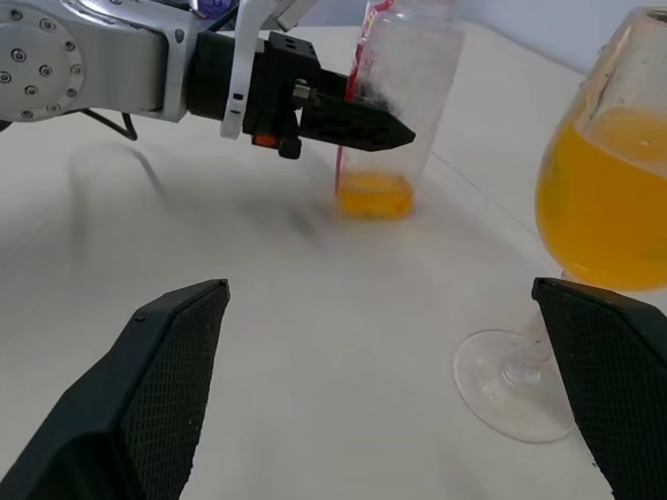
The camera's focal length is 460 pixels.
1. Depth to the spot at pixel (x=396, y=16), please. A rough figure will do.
10in
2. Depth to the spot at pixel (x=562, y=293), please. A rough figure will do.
4in
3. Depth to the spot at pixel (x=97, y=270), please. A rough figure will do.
10in
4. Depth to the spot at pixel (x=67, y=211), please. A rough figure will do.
12in
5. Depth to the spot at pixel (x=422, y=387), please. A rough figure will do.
9in
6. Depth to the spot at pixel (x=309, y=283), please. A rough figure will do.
11in
